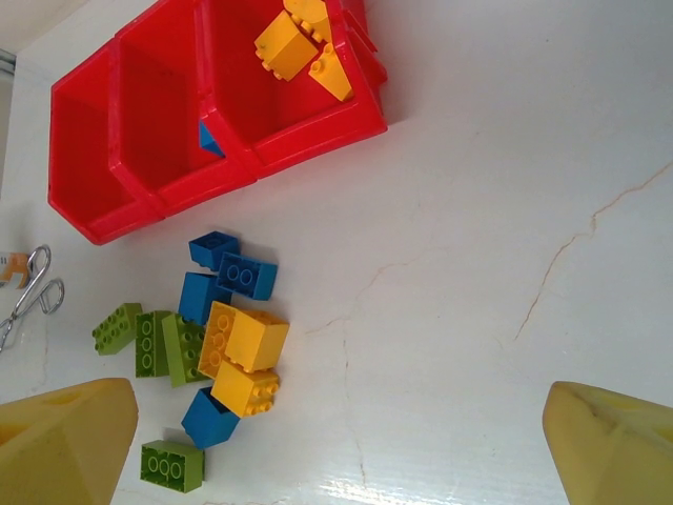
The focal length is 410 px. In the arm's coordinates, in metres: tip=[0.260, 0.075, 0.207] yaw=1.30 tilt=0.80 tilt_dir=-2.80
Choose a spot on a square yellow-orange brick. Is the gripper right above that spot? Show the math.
Square yellow-orange brick: pixel (258, 336)
Going straight down, the gripper lands at: (495, 350)
Error right in the picture ~ -0.169 m
Error up in the picture ~ 0.005 m
Picture right, in the arm's axes = (cos(yaw), sin(yaw)) = (cos(1.30), sin(1.30)) = (0.267, 0.964)
Picture up, in the arm's axes = (-sin(yaw), cos(yaw)) = (-0.964, 0.267)
Move = error right * picture right + error up * picture up = -0.169 * (0.267, 0.964) + 0.005 * (-0.964, 0.267) = (-0.050, -0.162) m
Goal = tip + move = (0.260, 0.075) + (-0.050, -0.162) = (0.210, -0.087) m
Distance to move = sqrt((-0.050)**2 + (-0.162)**2) = 0.170 m
Lined up (within 0.02 m)? 0.170 >= 0.02, so no
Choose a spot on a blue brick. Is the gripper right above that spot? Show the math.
Blue brick: pixel (202, 291)
Going straight down, the gripper lands at: (495, 350)
Error right in the picture ~ -0.233 m
Error up in the picture ~ 0.041 m
Picture right, in the arm's axes = (cos(yaw), sin(yaw)) = (cos(1.30), sin(1.30)) = (0.267, 0.964)
Picture up, in the arm's axes = (-sin(yaw), cos(yaw)) = (-0.964, 0.267)
Move = error right * picture right + error up * picture up = -0.233 * (0.267, 0.964) + 0.041 * (-0.964, 0.267) = (-0.102, -0.214) m
Goal = tip + move = (0.260, 0.075) + (-0.102, -0.214) = (0.158, -0.139) m
Distance to move = sqrt((-0.102)**2 + (-0.214)**2) = 0.237 m
Lined up (within 0.02 m)? 0.237 >= 0.02, so no
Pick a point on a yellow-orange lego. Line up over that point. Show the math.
Yellow-orange lego: pixel (286, 52)
Going straight down, the gripper lands at: (495, 350)
Error right in the picture ~ -0.148 m
Error up in the picture ~ 0.239 m
Picture right, in the arm's axes = (cos(yaw), sin(yaw)) = (cos(1.30), sin(1.30)) = (0.267, 0.964)
Picture up, in the arm's axes = (-sin(yaw), cos(yaw)) = (-0.964, 0.267)
Move = error right * picture right + error up * picture up = -0.148 * (0.267, 0.964) + 0.239 * (-0.964, 0.267) = (-0.270, -0.079) m
Goal = tip + move = (0.260, 0.075) + (-0.270, -0.079) = (-0.010, -0.004) m
Distance to move = sqrt((-0.270)**2 + (-0.079)**2) = 0.281 m
Lined up already (within 0.02 m)? 0.281 >= 0.02, so no
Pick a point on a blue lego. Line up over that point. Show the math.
Blue lego: pixel (208, 423)
Going straight down, the gripper lands at: (495, 350)
Error right in the picture ~ -0.220 m
Error up in the picture ~ -0.067 m
Picture right, in the arm's axes = (cos(yaw), sin(yaw)) = (cos(1.30), sin(1.30)) = (0.267, 0.964)
Picture up, in the arm's axes = (-sin(yaw), cos(yaw)) = (-0.964, 0.267)
Move = error right * picture right + error up * picture up = -0.220 * (0.267, 0.964) + (-0.067) * (-0.964, 0.267) = (0.006, -0.230) m
Goal = tip + move = (0.260, 0.075) + (0.006, -0.230) = (0.266, -0.155) m
Distance to move = sqrt(0.006**2 + (-0.230)**2) = 0.230 m
Lined up already (within 0.02 m)? 0.230 >= 0.02, so no
